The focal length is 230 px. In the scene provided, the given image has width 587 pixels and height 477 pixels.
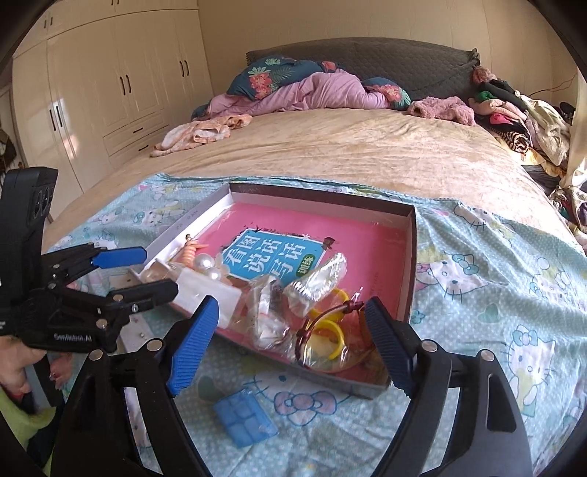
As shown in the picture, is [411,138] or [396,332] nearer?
[396,332]

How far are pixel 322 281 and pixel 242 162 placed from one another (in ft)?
1.54

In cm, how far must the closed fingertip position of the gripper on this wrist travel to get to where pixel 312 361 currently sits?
7.0

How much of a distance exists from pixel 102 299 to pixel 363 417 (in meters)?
0.20

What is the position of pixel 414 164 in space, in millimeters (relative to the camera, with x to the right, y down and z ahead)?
(288, -180, 453)

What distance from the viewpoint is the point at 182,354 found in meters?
0.07

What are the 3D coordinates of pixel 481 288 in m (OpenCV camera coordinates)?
(0.203, 0.051, 0.173)

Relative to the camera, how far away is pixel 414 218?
0.794 ft

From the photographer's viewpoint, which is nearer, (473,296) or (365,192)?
(473,296)

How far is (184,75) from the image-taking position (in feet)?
6.15

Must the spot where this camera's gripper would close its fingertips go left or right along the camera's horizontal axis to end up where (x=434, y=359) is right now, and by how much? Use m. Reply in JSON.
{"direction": "right", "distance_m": 0.050}

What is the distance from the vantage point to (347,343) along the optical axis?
0.17 m

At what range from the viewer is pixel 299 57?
5.051ft

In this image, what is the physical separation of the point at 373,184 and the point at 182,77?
8.949 feet

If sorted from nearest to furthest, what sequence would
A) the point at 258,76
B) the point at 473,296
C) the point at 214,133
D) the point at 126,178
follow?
the point at 473,296 < the point at 126,178 < the point at 214,133 < the point at 258,76

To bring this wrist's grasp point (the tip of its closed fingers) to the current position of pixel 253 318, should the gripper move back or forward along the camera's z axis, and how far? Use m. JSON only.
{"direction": "forward", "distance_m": 0.044}

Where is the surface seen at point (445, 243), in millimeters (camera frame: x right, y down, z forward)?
(201, 4, 246)

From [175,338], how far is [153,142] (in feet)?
8.37

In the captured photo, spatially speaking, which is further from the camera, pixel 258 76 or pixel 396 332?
pixel 258 76

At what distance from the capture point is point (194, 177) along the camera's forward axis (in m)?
0.51

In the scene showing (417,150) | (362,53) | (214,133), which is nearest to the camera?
(417,150)

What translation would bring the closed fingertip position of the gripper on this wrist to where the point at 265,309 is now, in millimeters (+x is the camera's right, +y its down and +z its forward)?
(-22, 19, 47)

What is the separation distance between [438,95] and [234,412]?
201.2cm

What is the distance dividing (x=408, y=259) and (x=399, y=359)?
0.17 metres

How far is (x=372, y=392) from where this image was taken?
0.396 ft

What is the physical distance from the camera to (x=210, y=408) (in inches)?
5.47

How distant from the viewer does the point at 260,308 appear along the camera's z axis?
17.7 centimetres
